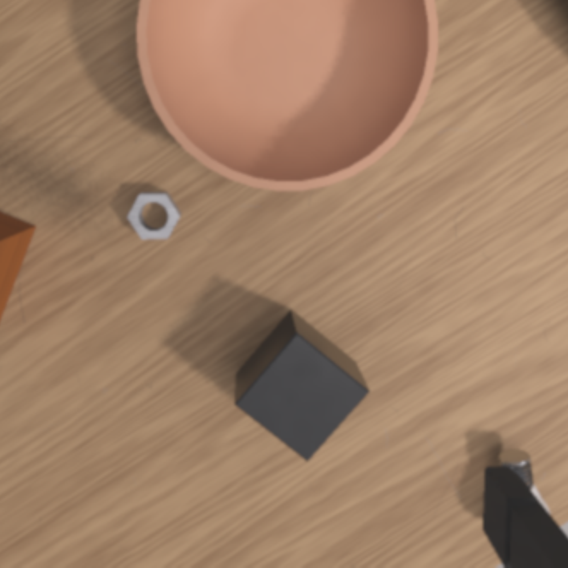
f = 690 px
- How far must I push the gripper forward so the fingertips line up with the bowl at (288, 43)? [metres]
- approx. 0.111 m
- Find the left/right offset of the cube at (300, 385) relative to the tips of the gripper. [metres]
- 0.019 m to the right
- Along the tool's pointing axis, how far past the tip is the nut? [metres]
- approx. 0.109 m
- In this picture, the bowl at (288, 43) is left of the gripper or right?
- right
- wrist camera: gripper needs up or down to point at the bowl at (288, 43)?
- up
